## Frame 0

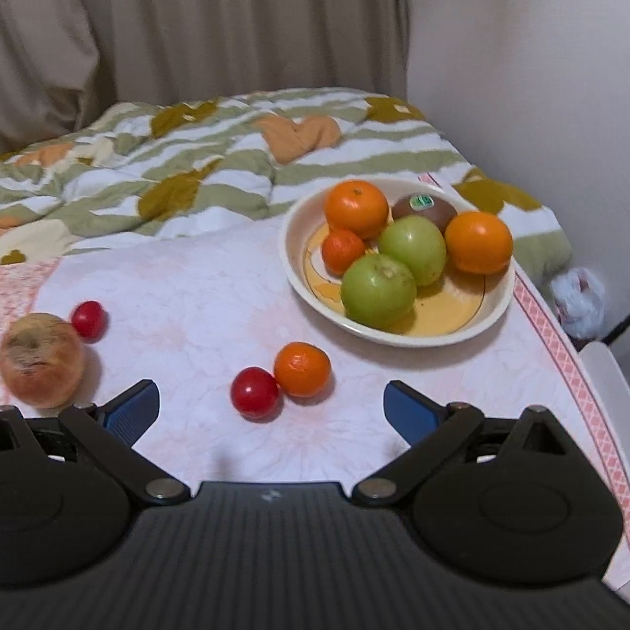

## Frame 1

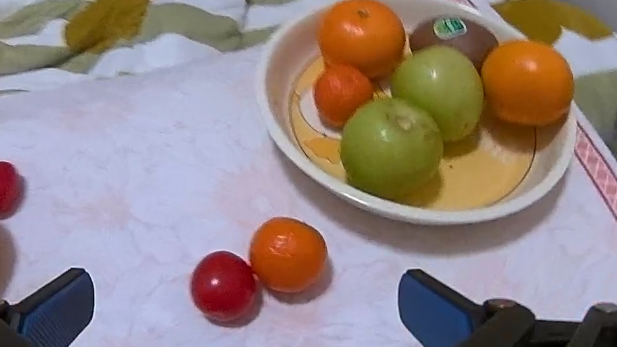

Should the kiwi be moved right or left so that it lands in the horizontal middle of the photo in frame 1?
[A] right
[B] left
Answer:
[B] left
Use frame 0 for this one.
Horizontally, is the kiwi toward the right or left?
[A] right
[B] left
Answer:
[A] right
